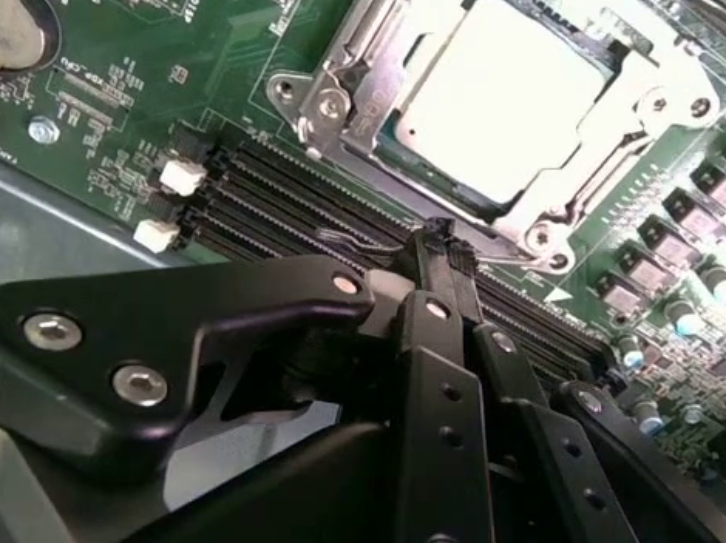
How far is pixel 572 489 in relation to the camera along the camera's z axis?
8.0 cm

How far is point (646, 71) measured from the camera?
149mm

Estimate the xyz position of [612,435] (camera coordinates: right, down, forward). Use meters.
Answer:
(0.045, 0.029, 0.106)

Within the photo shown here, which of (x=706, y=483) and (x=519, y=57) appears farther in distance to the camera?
(x=706, y=483)

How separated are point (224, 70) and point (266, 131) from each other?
1.9cm

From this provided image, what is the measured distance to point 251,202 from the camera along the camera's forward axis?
18.0 cm

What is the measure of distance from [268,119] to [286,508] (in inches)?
4.83

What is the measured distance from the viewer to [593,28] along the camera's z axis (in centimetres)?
14.8

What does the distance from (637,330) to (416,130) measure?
102mm

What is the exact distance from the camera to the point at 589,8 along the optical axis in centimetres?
14.6

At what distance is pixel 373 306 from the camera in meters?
0.11

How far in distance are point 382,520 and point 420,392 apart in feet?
0.08

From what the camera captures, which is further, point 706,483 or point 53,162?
point 706,483

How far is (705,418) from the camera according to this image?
21.4 centimetres

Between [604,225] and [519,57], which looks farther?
[604,225]

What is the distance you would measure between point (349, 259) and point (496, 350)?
80mm

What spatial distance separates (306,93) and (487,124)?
48 millimetres

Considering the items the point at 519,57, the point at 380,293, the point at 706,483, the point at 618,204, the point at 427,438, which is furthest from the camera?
the point at 706,483

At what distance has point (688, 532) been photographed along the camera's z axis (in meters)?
0.09

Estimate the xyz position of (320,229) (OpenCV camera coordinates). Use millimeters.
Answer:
(-12, -12, 183)

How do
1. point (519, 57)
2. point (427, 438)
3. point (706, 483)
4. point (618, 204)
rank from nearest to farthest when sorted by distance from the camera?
point (427, 438) < point (519, 57) < point (618, 204) < point (706, 483)

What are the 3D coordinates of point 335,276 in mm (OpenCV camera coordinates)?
(-5, 1, 114)

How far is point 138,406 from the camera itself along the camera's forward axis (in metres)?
0.07
